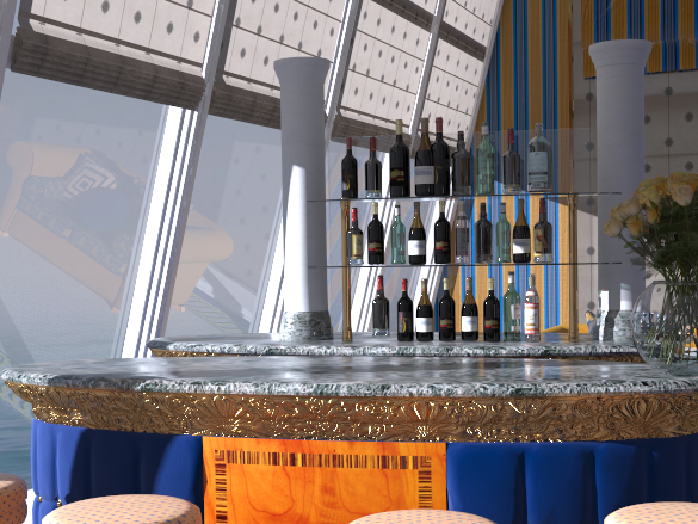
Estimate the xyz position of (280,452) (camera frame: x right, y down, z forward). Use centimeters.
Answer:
(-19, 53, 294)

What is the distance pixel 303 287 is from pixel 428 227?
0.56 meters

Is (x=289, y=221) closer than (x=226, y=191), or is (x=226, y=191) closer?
(x=289, y=221)

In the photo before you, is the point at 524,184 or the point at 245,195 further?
the point at 245,195

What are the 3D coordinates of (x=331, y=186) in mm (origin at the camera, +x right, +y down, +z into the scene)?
(-72, -303, 4282)

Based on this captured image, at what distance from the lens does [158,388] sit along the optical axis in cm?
298

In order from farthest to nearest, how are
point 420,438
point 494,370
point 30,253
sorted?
point 30,253 → point 494,370 → point 420,438

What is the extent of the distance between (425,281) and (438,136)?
56 centimetres

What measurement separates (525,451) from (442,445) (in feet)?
0.73

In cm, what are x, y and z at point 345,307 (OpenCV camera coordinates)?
(-1, 18, 415)

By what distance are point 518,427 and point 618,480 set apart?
0.30 meters

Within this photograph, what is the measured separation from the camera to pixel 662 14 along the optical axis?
8761mm

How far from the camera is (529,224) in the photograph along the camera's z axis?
13.5 ft

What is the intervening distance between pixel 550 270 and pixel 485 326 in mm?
344

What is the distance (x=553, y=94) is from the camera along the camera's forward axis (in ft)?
30.4

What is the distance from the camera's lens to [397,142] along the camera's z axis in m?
4.10

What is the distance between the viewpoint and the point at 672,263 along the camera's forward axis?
117 inches

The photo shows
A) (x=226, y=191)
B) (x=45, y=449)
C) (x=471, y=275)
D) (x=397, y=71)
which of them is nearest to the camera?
(x=45, y=449)

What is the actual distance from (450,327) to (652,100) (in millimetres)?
5607

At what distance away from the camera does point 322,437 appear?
9.55 feet

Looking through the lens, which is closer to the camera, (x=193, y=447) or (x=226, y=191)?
(x=193, y=447)

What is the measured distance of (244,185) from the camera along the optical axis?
29.1m

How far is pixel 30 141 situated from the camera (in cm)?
2550
